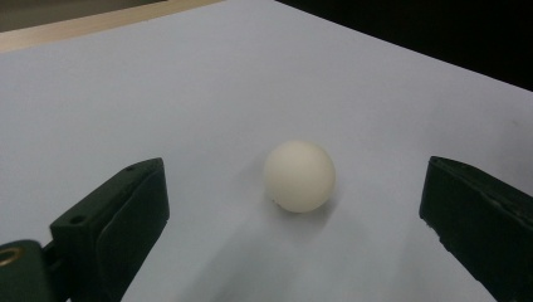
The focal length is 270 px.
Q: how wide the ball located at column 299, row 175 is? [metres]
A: 0.037 m.
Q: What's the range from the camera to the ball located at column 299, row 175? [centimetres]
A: 13.6 cm.
